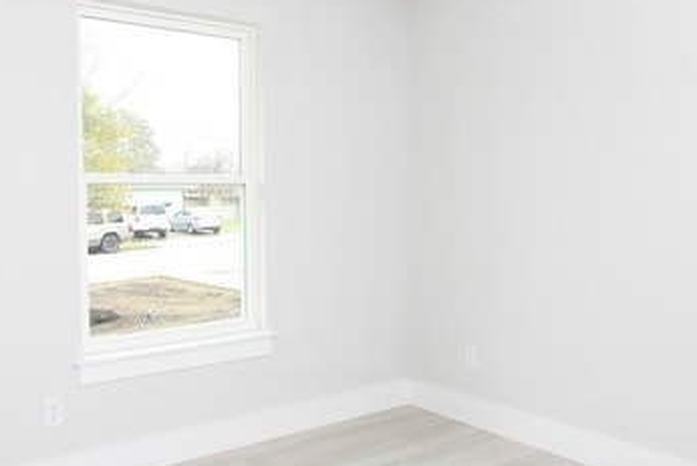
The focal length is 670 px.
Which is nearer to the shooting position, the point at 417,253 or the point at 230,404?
the point at 230,404

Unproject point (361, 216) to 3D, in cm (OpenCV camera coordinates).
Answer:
(7, -10, 395)

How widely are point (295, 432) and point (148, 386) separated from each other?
0.90m

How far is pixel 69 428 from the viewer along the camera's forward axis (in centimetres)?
293

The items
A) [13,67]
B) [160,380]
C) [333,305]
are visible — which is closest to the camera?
[13,67]

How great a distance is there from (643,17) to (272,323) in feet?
7.59

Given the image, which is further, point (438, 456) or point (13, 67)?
point (438, 456)

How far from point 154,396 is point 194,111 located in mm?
1402

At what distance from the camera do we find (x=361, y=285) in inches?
156

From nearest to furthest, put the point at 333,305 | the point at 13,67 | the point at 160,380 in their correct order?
1. the point at 13,67
2. the point at 160,380
3. the point at 333,305

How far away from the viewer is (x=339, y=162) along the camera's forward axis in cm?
383

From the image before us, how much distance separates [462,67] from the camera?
149 inches

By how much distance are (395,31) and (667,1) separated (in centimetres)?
157

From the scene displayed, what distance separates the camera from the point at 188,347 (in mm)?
3287

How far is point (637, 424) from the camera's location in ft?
10.2

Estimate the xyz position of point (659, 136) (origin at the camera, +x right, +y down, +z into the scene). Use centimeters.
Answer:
(136, -42, 298)

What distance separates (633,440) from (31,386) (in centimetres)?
266

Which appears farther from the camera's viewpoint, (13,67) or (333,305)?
(333,305)

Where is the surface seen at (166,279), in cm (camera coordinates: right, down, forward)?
(-91, 23, 334)

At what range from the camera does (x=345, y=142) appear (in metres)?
3.85

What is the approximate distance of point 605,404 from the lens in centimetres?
323

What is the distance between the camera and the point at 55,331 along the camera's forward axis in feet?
9.45

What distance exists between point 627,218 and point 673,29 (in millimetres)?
839
